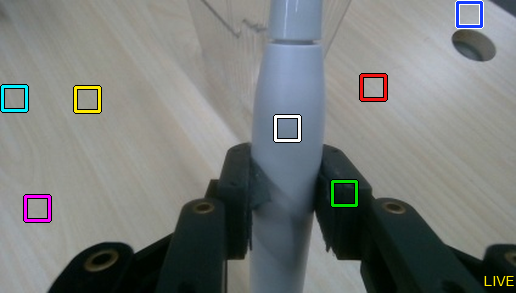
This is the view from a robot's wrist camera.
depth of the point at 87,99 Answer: Approx. 0.251 m.
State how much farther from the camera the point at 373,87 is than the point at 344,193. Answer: Approx. 0.200 m.
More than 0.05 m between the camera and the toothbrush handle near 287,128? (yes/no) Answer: Yes.
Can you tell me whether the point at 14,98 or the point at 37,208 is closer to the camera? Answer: The point at 37,208.
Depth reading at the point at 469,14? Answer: Approx. 0.323 m.
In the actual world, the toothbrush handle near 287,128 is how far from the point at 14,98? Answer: Approx. 0.294 m.
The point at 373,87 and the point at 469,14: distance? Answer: Approx. 0.179 m.
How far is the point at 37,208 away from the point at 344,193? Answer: Approx. 0.244 m.
